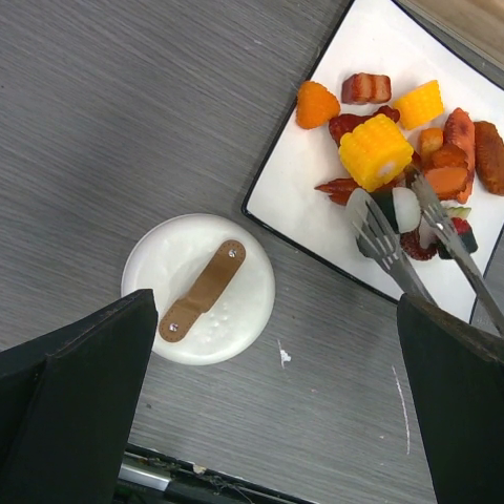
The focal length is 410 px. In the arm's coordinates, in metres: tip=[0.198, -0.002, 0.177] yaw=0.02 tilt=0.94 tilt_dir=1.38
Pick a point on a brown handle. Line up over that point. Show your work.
Brown handle: pixel (198, 289)
Spot straight below the gripper: (224, 284)
Gap right in the picture ~ -0.017 m
Gap up in the picture ~ -0.003 m
Picture right, in the arm's axes = (cos(yaw), sin(yaw)) = (cos(0.02), sin(0.02)) = (1.000, 0.020)
Picture up, in the arm's axes = (-sin(yaw), cos(yaw)) = (-0.020, 1.000)
Move = gap right * picture right + gap up * picture up = -0.017 * (1.000, 0.020) + (-0.003) * (-0.020, 1.000) = (-0.017, -0.003) m
Goal = tip + move = (0.198, -0.002) + (-0.017, -0.003) = (0.181, -0.005) m
Distance to move = sqrt((-0.017)**2 + (-0.003)**2) = 0.017 m
Lined up to begin with (within 0.02 m)? 0.017 < 0.02, so yes
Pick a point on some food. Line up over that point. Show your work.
Food: pixel (375, 150)
Spot straight below the gripper: (224, 284)
Gap right in the picture ~ 0.098 m
Gap up in the picture ~ 0.092 m
Picture right, in the arm's axes = (cos(yaw), sin(yaw)) = (cos(0.02), sin(0.02)) = (1.000, 0.020)
Picture up, in the arm's axes = (-sin(yaw), cos(yaw)) = (-0.020, 1.000)
Move = gap right * picture right + gap up * picture up = 0.098 * (1.000, 0.020) + 0.092 * (-0.020, 1.000) = (0.096, 0.094) m
Goal = tip + move = (0.198, -0.002) + (0.096, 0.094) = (0.294, 0.092) m
Distance to move = sqrt(0.096**2 + 0.094**2) = 0.134 m
Lined up to begin with (within 0.02 m)? 0.134 >= 0.02, so no
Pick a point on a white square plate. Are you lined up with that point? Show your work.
White square plate: pixel (302, 179)
Spot straight below the gripper: (224, 284)
Gap right in the picture ~ 0.062 m
Gap up in the picture ~ 0.079 m
Picture right, in the arm's axes = (cos(yaw), sin(yaw)) = (cos(0.02), sin(0.02)) = (1.000, 0.020)
Picture up, in the arm's axes = (-sin(yaw), cos(yaw)) = (-0.020, 1.000)
Move = gap right * picture right + gap up * picture up = 0.062 * (1.000, 0.020) + 0.079 * (-0.020, 1.000) = (0.060, 0.080) m
Goal = tip + move = (0.198, -0.002) + (0.060, 0.080) = (0.258, 0.078) m
Distance to move = sqrt(0.060**2 + 0.080**2) = 0.100 m
Lined up (within 0.02 m)? 0.100 >= 0.02, so no
